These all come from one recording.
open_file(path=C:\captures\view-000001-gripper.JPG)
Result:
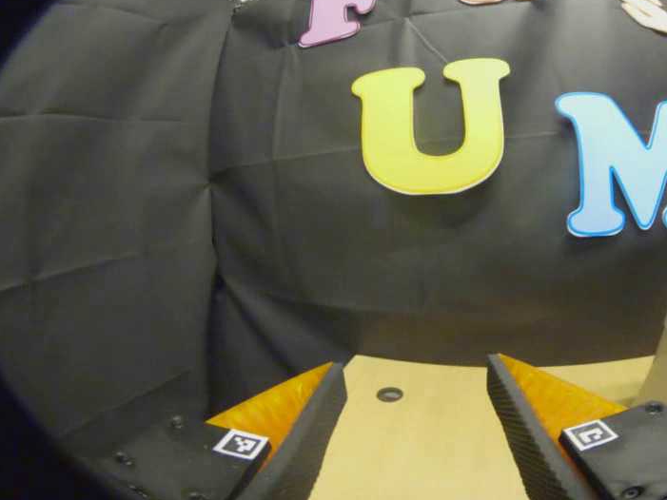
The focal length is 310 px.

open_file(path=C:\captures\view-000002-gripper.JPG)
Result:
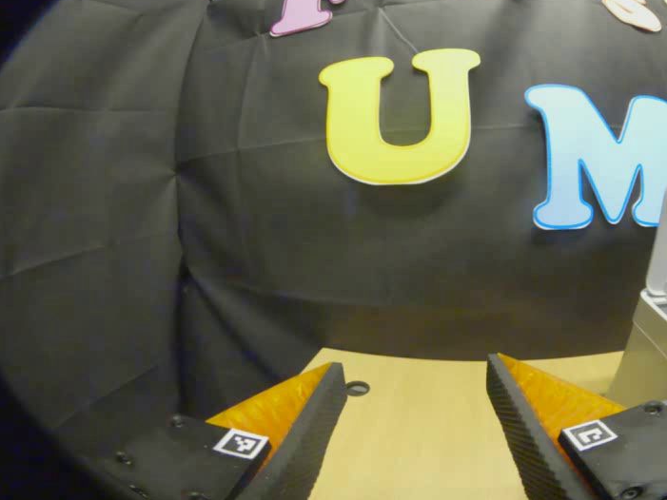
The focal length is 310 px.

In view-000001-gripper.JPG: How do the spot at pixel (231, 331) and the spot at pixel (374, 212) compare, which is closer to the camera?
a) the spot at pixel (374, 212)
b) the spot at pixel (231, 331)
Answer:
a
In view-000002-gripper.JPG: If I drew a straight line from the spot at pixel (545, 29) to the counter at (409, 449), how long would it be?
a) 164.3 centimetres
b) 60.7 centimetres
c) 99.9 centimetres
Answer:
c
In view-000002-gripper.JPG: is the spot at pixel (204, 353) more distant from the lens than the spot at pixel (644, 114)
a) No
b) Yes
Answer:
b
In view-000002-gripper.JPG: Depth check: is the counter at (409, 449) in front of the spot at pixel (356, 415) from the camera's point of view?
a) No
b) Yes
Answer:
b
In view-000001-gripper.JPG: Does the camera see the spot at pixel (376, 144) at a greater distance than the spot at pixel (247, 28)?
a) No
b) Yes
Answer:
a
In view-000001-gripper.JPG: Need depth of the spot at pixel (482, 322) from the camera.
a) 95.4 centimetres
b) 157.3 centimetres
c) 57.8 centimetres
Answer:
c
